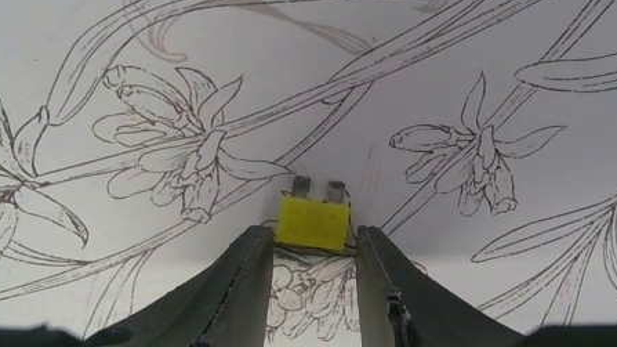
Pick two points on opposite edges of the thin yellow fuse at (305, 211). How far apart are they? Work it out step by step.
Real span ≈ 1.8 cm
Endpoints: (281, 208), (348, 217)
Span in pixels = √((348 - 281)² + (217 - 208)²) = 68 px
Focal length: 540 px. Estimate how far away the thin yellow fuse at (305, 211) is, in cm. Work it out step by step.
Depth = focal length · real span / span in pixels = 540 · 1.8 / 68 = 14.3 cm
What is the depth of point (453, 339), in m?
0.074
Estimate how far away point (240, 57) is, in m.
0.138
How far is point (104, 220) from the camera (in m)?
0.149
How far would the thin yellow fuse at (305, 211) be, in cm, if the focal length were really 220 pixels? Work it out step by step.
Depth = focal length · real span / span in pixels = 220 · 1.8 / 68 = 5.8 cm
